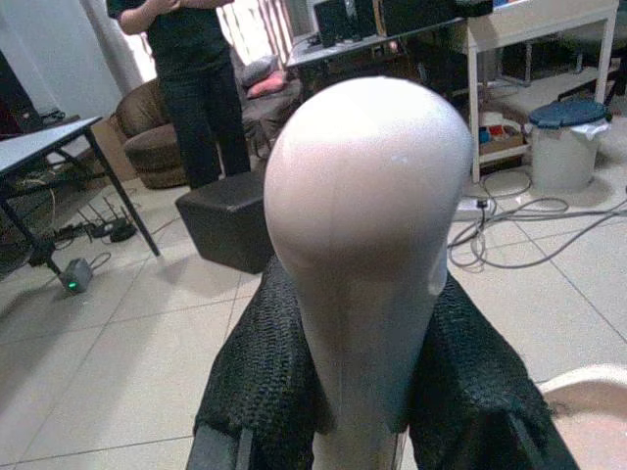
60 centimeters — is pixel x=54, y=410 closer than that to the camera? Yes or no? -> No
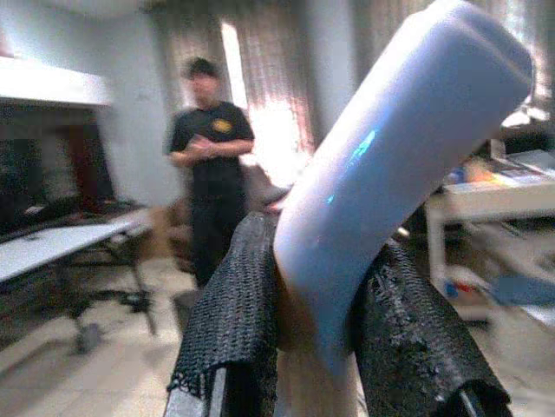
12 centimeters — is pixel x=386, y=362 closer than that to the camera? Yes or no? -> Yes
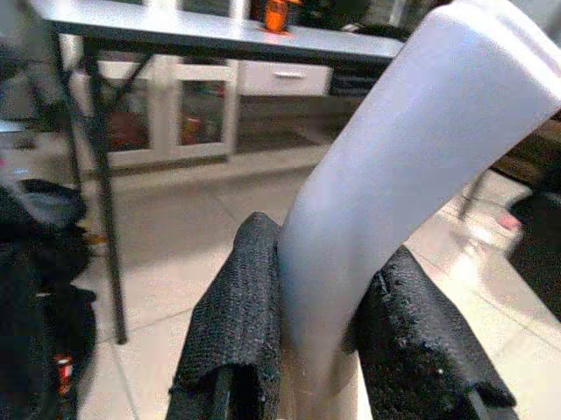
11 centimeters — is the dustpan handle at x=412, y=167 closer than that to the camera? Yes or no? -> Yes
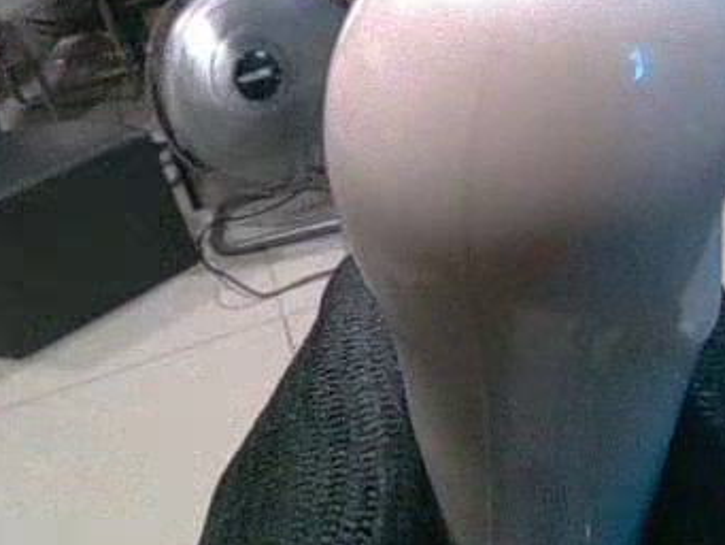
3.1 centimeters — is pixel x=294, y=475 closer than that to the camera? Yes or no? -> No
